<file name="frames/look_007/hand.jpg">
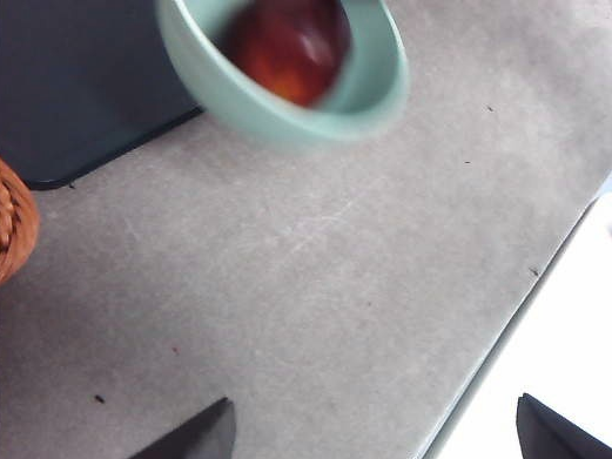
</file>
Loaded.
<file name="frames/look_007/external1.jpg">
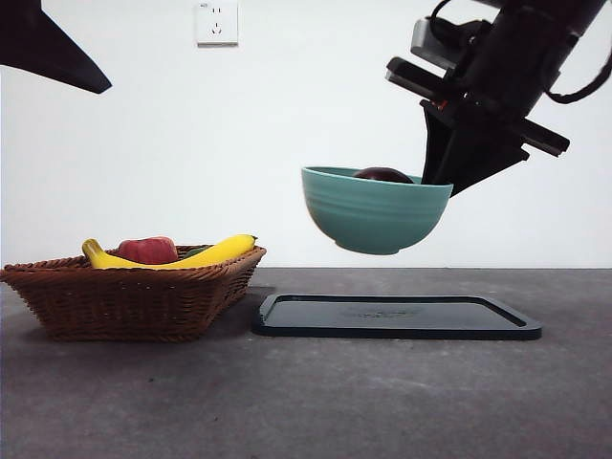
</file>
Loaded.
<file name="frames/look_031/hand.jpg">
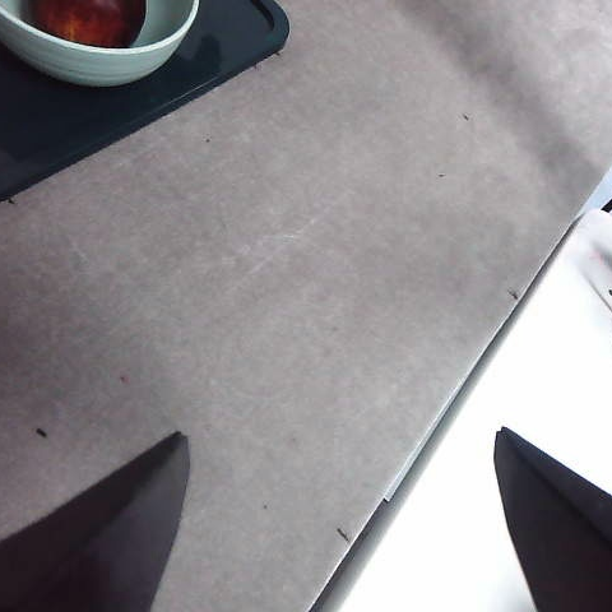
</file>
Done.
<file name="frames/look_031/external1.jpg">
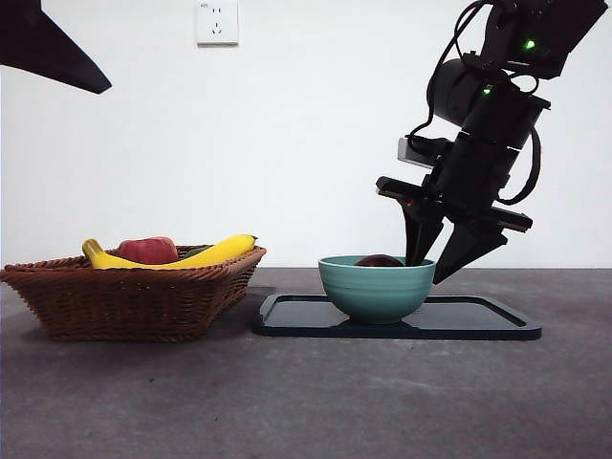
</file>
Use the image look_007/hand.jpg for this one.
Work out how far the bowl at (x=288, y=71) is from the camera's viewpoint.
about 301 mm
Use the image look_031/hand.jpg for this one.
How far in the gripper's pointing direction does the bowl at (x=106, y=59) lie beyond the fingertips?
about 218 mm
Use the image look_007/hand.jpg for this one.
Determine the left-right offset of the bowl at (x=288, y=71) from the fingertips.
51 mm left
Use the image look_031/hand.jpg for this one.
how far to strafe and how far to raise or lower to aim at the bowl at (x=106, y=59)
122 mm left and 85 mm up
